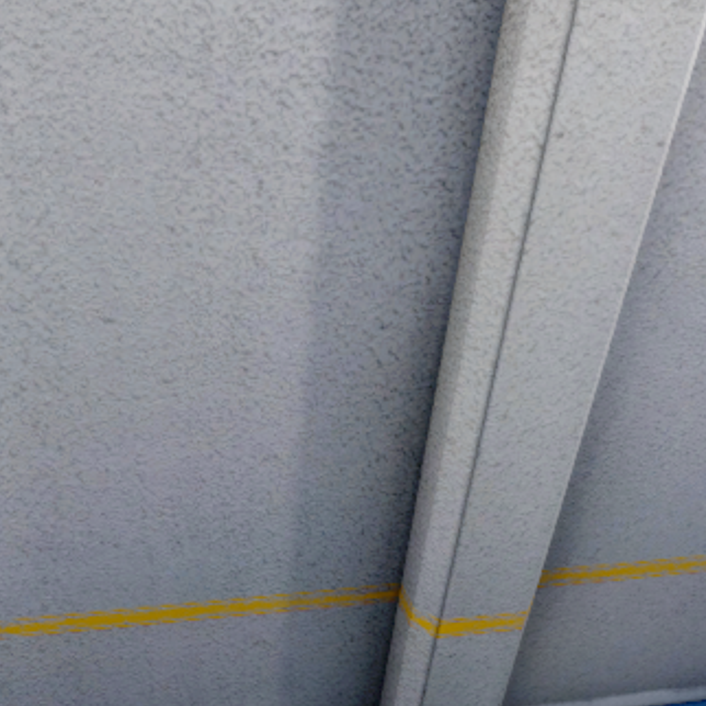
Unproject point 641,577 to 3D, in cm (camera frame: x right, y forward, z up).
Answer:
(135, 366, -110)

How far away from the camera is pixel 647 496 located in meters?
3.42

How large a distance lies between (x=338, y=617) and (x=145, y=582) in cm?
93

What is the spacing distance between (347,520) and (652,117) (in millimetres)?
1784

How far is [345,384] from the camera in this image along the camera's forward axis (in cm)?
268

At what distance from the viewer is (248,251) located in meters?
2.35

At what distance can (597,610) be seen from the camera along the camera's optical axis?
3.68 meters

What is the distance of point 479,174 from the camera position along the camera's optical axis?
246 cm

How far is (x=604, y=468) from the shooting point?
128 inches

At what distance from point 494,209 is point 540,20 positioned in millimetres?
533

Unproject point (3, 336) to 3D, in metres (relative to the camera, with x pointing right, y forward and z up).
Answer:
(-1.18, 2.19, 0.06)

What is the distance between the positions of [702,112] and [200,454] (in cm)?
209

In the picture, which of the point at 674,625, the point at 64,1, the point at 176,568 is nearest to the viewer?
the point at 64,1

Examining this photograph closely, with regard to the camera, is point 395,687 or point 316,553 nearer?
point 316,553

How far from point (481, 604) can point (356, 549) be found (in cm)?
57

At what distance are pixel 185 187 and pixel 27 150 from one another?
488 millimetres

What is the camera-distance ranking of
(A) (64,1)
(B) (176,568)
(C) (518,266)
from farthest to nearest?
(B) (176,568) → (C) (518,266) → (A) (64,1)

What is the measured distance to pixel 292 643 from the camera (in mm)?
3195

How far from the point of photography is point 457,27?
2.27 meters

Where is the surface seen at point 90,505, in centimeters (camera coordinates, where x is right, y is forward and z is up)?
(-102, 256, -60)

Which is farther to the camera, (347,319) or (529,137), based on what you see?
(347,319)

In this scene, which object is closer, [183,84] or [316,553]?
[183,84]

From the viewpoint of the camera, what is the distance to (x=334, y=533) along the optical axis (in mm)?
2982
